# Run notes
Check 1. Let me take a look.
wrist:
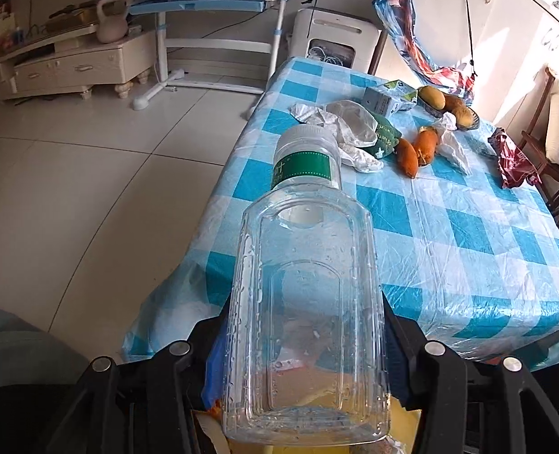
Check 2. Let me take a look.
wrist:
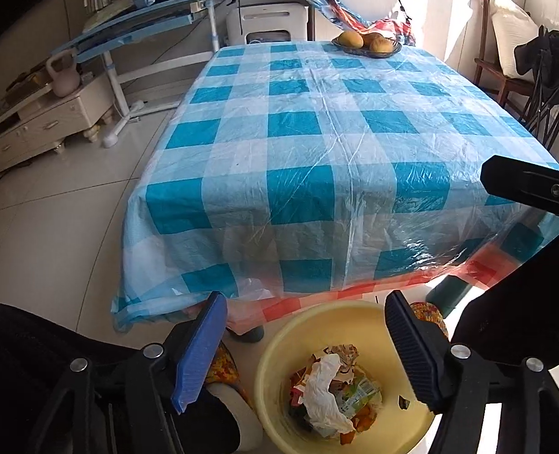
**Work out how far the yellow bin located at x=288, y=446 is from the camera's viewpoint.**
22.7 cm

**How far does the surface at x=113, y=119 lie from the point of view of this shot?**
136.4 cm

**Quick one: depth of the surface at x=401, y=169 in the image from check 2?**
22.3 cm

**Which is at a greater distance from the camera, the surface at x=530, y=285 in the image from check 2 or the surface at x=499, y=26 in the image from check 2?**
the surface at x=499, y=26 in the image from check 2

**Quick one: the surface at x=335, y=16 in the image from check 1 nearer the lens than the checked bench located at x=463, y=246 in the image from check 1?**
no

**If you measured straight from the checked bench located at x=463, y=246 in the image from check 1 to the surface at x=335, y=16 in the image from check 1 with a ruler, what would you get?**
110.4 cm

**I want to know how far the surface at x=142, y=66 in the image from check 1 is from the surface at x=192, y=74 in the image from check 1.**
30.8 cm

